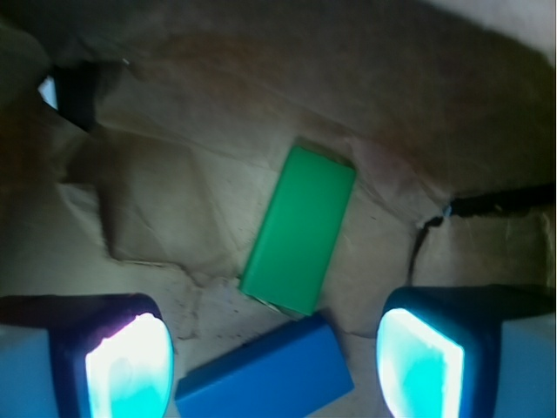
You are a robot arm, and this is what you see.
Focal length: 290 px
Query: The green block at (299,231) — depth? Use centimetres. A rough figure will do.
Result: 12 cm
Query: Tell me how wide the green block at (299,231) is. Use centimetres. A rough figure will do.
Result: 3 cm
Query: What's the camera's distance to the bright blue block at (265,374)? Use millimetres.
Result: 106 mm
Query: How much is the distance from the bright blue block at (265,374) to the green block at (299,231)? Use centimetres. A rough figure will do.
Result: 6 cm
